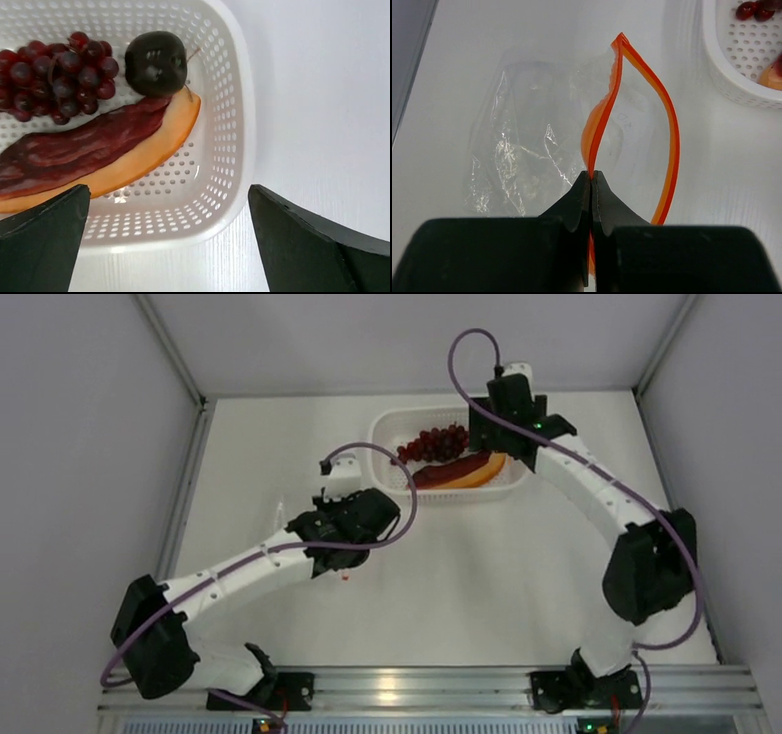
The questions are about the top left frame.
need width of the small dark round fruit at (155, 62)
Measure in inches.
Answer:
2.4in
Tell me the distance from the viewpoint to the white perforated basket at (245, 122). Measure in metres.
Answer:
0.242m
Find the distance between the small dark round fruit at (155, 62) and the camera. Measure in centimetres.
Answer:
26.3cm
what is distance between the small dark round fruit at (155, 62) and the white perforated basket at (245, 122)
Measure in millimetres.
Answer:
103mm
